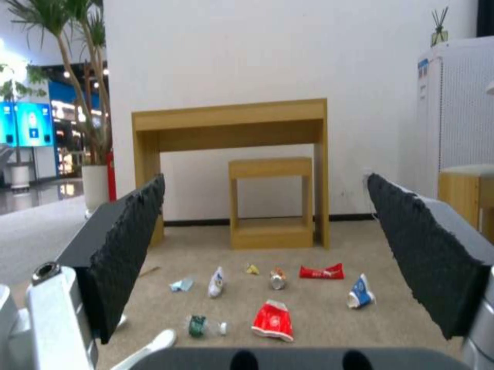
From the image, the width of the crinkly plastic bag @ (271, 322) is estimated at 13.2 cm.
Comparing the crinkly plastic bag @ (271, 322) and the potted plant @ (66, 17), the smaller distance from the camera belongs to the crinkly plastic bag.
